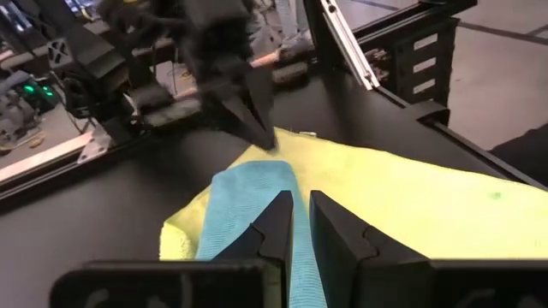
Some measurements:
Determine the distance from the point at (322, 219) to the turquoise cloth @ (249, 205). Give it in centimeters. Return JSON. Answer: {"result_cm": 15.4}
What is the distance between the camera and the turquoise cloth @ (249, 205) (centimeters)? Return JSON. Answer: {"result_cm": 23.2}
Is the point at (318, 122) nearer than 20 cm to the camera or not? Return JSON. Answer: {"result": false}
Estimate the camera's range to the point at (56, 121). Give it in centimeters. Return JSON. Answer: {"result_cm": 348.3}
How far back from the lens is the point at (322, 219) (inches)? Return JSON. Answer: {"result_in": 3.3}
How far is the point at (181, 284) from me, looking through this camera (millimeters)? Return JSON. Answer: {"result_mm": 35}
